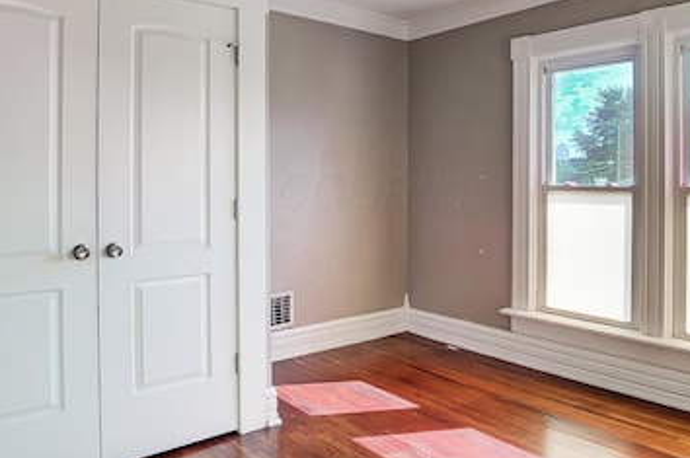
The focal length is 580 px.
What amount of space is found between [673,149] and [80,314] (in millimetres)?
3078

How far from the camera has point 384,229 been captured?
470 cm

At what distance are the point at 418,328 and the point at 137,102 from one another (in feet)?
9.64

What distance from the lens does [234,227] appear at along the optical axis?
9.64 feet

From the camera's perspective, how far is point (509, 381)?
365 centimetres

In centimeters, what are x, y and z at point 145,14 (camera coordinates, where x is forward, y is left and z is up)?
(261, 87, 96)

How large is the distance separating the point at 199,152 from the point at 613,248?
2.47 meters

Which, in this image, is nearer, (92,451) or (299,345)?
(92,451)

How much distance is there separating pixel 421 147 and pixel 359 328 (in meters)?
1.52

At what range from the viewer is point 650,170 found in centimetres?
315

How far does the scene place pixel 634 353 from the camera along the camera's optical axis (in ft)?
10.8

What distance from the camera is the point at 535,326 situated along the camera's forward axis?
3.84 m

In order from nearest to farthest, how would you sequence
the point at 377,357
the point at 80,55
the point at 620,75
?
1. the point at 80,55
2. the point at 620,75
3. the point at 377,357

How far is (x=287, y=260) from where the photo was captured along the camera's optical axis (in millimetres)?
4222

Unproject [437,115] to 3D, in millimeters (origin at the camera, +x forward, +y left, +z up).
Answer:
(4456, -738, 892)

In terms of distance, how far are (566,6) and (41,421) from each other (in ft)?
11.7

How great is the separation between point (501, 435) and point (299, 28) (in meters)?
2.97

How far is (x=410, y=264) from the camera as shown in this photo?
4.80 metres

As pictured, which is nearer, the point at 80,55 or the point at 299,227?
the point at 80,55

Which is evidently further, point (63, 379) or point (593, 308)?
point (593, 308)

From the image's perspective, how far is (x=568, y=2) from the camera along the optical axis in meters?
3.52

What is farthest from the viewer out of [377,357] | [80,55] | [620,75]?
[377,357]

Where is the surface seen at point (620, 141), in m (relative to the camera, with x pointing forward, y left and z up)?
(3.36, -1.69, 0.54)
